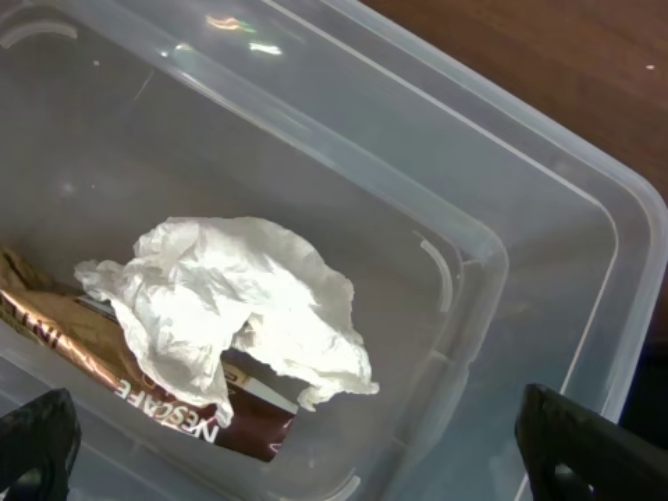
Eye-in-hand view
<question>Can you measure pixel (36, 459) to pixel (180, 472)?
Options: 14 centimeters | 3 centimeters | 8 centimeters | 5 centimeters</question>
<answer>14 centimeters</answer>
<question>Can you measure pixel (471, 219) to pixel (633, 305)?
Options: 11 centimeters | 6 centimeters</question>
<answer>11 centimeters</answer>
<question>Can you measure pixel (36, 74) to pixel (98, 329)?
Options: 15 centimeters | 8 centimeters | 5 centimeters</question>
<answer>15 centimeters</answer>
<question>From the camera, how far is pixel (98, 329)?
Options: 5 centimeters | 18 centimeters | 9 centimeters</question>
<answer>18 centimeters</answer>
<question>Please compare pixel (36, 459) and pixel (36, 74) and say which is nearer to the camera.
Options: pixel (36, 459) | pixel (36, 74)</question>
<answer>pixel (36, 459)</answer>
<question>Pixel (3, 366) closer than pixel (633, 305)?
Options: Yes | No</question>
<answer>No</answer>
